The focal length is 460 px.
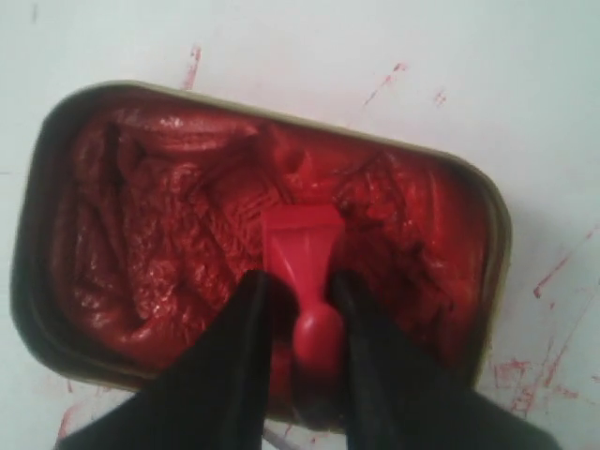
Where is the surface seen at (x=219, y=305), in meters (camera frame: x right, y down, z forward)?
(-0.024, 0.029, 0.137)

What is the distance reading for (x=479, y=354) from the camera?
0.142 meters

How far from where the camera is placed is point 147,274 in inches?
5.33

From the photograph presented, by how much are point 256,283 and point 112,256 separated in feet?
0.178

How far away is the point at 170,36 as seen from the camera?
0.141m

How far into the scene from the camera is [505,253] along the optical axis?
143mm

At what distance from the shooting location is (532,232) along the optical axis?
14.6 cm

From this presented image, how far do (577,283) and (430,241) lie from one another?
55mm

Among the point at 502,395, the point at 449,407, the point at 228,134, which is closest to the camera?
the point at 449,407

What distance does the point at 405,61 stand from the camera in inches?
5.59

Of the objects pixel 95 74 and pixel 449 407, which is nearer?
pixel 449 407

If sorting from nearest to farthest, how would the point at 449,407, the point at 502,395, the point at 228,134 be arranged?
the point at 449,407, the point at 228,134, the point at 502,395

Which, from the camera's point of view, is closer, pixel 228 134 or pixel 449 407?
pixel 449 407

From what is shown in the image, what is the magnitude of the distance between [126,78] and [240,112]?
4.2cm

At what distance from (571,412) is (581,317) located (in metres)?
0.031

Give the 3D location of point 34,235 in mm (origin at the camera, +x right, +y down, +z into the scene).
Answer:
(-74, 8, 131)

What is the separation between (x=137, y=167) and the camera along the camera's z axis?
13.3 centimetres

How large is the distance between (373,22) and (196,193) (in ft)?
0.243

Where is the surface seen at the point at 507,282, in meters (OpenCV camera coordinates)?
(0.065, 0.024, 0.146)

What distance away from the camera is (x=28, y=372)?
0.476 feet

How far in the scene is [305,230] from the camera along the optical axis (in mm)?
108

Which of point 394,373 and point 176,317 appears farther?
point 176,317

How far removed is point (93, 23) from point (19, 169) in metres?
0.049
